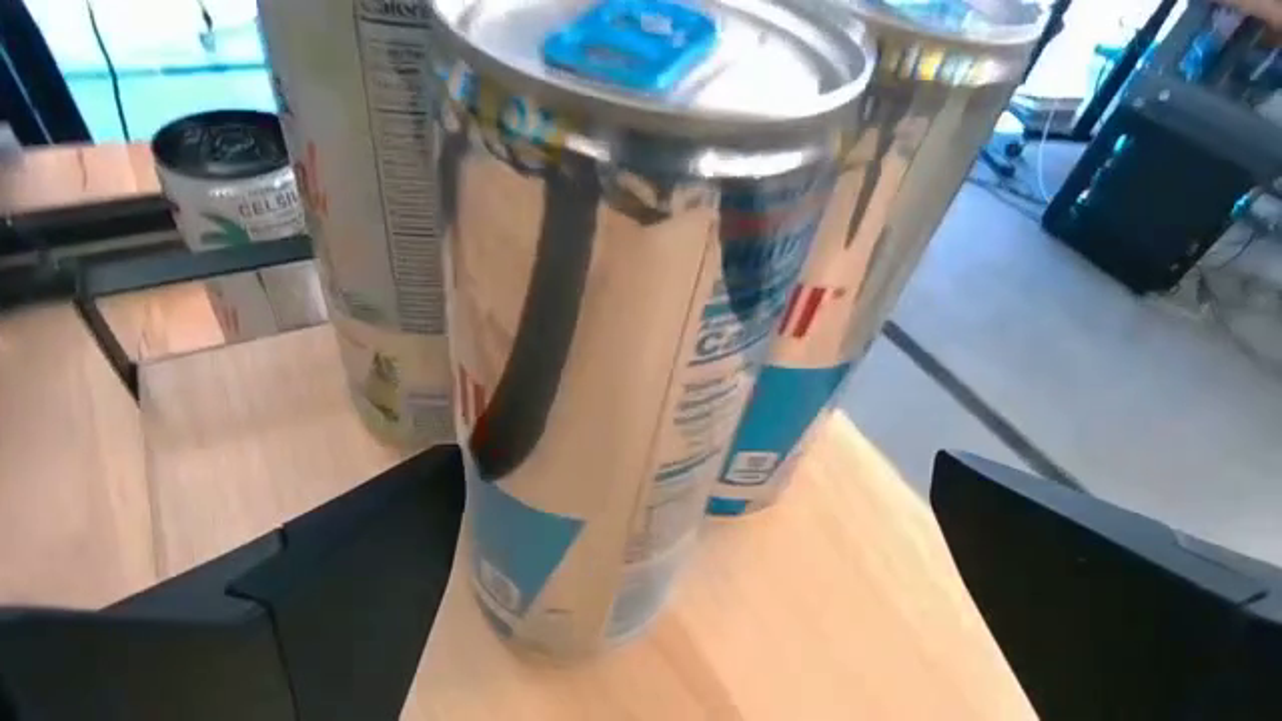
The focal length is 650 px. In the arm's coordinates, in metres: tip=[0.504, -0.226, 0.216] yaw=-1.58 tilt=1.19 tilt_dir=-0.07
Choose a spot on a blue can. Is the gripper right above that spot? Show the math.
Blue can: at (603, 323)
Going straight down, the gripper lands at: (716, 469)
Offset right in the picture ≈ -0.023 m
Offset up in the picture ≈ -0.007 m, ignoring height (the point only appears above the landing spot because of the viewpoint)
Picture right, in the arm's axes = (cos(yaw), sin(yaw)) = (cos(-1.58), sin(-1.58)) = (-0.009, -1.000)
Picture up, in the arm's axes = (-sin(yaw), cos(yaw)) = (1.000, -0.009)
Move = offset right * picture right + offset up * picture up = -0.023 * (-0.009, -1.000) + (-0.007) * (1.000, -0.009) = (-0.007, 0.023) m
Goal = tip + move = (0.504, -0.226) + (-0.007, 0.023) = (0.497, -0.203) m
Length of the move = sqrt((-0.007)^2 + 0.023^2) = 0.024 m
Lined up (within 0.02 m)? 0.024 >= 0.02, so no
